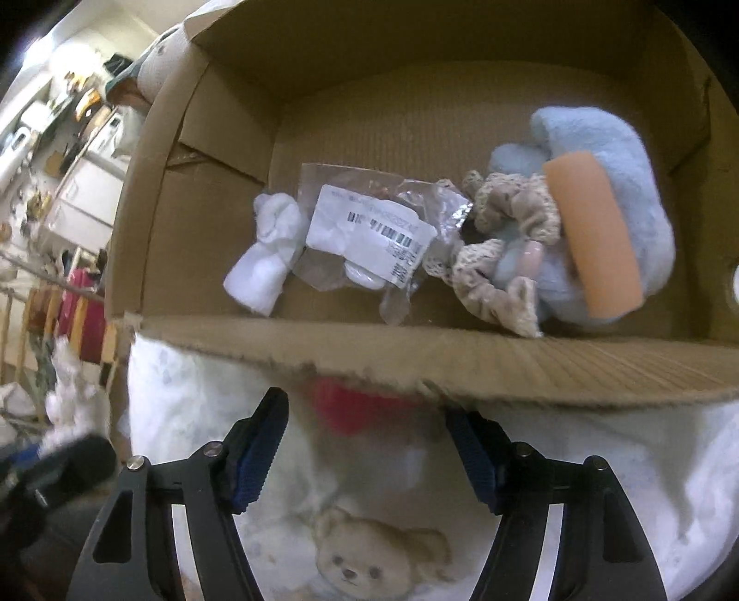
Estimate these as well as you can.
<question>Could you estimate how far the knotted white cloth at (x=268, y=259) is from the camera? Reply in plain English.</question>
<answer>Depth: 143mm.</answer>
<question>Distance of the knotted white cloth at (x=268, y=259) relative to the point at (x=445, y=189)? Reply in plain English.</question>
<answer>My estimate is 95mm.</answer>
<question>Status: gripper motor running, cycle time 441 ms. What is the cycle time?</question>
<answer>The cycle time is 441 ms.</answer>
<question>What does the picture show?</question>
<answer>A black two-fingered gripper is in front of an open cardboard box holding a white cloth, a clear plastic packet with a barcode label, beige scrunchies, an orange object and a soft pale blue item.</answer>
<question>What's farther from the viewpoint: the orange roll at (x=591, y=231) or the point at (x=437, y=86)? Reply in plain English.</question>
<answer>The point at (x=437, y=86), I'd say.</answer>
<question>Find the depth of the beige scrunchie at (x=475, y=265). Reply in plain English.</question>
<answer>Its depth is about 90mm.</answer>
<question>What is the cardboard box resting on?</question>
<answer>A white cloth with a bear print</answer>
